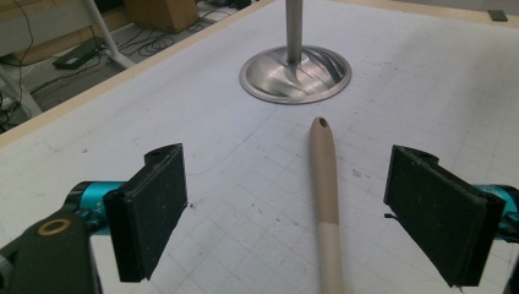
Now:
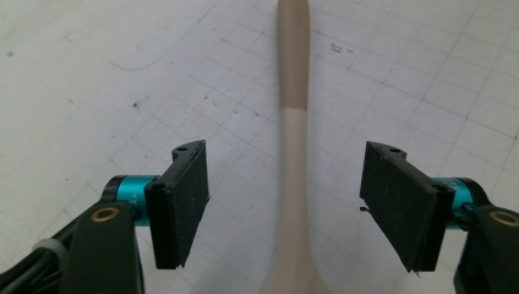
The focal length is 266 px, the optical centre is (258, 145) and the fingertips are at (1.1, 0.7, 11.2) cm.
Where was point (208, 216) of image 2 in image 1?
out of view
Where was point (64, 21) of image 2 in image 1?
[133, 128]
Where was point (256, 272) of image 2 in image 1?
out of view
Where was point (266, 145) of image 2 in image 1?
[305, 251]
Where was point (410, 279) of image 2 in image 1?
out of view
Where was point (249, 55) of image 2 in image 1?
[287, 172]
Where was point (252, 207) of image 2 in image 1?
out of view
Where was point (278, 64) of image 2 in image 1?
[311, 182]
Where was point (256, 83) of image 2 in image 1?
[294, 197]
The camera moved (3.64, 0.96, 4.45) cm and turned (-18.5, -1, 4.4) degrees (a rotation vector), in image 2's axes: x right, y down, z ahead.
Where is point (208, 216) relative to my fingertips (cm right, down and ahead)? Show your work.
Same point in image 1: out of view, so can't triangulate
Depth by eye ≈ 14.6 cm
Right of the camera = (x - centre x) × depth / focal length = (208 - 258) × 14.6 / 266 = -2.7 cm
Down from the camera = (y - centre y) × depth / focal length = (216 - 145) × 14.6 / 266 = 3.9 cm
From the fingertips = (right, down, depth) - fingertips = (-2.7, 3.9, 14.6) - (1.1, 0.7, 11.2) = (-3.8, 3.2, 3.4) cm
Between the fingers? no
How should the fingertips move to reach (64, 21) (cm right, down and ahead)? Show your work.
Same point in image 1: (133, 128)
Lens distortion: small
Corrected for the turn = (133, 128) rotated by (18.5, 1, -4.4) degrees = (126, 48)
Shift in x = 126 - 64 = 62 px
Pixels from centre = 126 - 258 = -132 px
Depth = (focal length × move right - pixels from centre × move ahead) / shift = (266 × 3.64 - (-132) × 4.45) / 62 = (968.24 - (-587.4)) / 62 = 1555.64 / 62 = 25.1 cm
Right of the camera ≈ -18.5 cm
Down from the camera ≈ -11.9 cm
From the fingertips = (right, down, depth) - fingertips = (-18.5, -11.9, 25.1) - (1.1, 0.7, 11.2) = (-19.6, -12.6, 13.9) cm
Between the fingers? no
